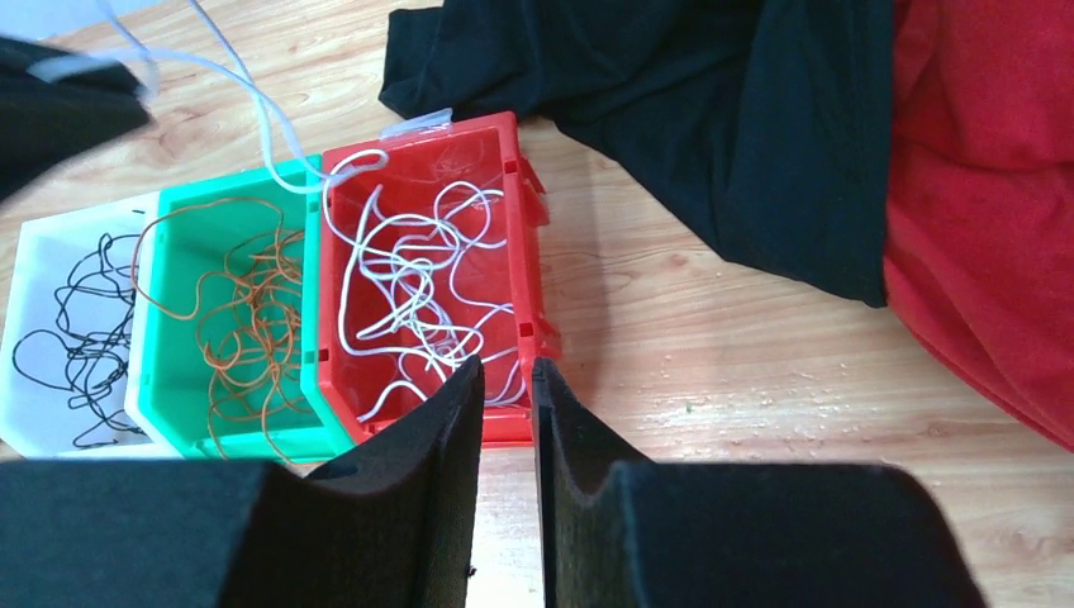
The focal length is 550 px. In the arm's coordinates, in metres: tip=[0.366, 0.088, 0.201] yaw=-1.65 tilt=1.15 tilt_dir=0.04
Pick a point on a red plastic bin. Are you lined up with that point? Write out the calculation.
Red plastic bin: at (467, 151)
Where the gripper would land if lowered straight down: (604, 416)
Gap right in the picture ≈ -0.066 m
Gap up in the picture ≈ 0.147 m
Picture right, in the arm's axes = (cos(yaw), sin(yaw)) = (cos(-1.65), sin(-1.65)) = (-0.079, -0.997)
Picture up, in the arm's axes = (-sin(yaw), cos(yaw)) = (0.997, -0.079)
Move = gap right × picture right + gap up × picture up = -0.066 × (-0.079, -0.997) + 0.147 × (0.997, -0.079) = (0.152, 0.054) m
New position = tip + move = (0.366, 0.088) + (0.152, 0.054) = (0.518, 0.142) m
Distance to move = √(0.152² + 0.054²) = 0.161 m
Lined up (within 0.02 m)? 0.161 ≥ 0.02, so no
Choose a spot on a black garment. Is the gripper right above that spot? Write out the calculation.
Black garment: at (725, 94)
Where the gripper would land if lowered straight down: (604, 416)
Gap right in the picture ≈ 0.083 m
Gap up in the picture ≈ 0.192 m
Picture right, in the arm's axes = (cos(yaw), sin(yaw)) = (cos(-1.65), sin(-1.65)) = (-0.079, -0.997)
Picture up, in the arm's axes = (-sin(yaw), cos(yaw)) = (0.997, -0.079)
Move = gap right × picture right + gap up × picture up = 0.083 × (-0.079, -0.997) + 0.192 × (0.997, -0.079) = (0.185, -0.098) m
New position = tip + move = (0.366, 0.088) + (0.185, -0.098) = (0.551, -0.010) m
Distance to move = √(0.185² + (-0.098)²) = 0.209 m
Lined up (within 0.02 m)? 0.209 ≥ 0.02, so no
